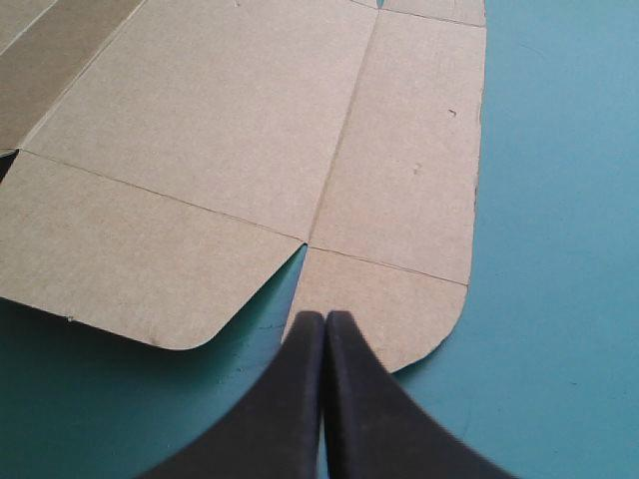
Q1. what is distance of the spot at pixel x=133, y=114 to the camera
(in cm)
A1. 35.2 centimeters

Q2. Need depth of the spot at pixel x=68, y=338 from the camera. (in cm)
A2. 25.9 centimeters

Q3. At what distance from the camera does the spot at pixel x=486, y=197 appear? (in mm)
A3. 331 millimeters

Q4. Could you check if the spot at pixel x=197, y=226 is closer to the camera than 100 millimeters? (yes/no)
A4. no

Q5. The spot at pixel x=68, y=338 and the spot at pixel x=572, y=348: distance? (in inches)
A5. 10.6 inches

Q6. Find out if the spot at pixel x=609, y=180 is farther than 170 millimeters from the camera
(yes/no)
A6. yes

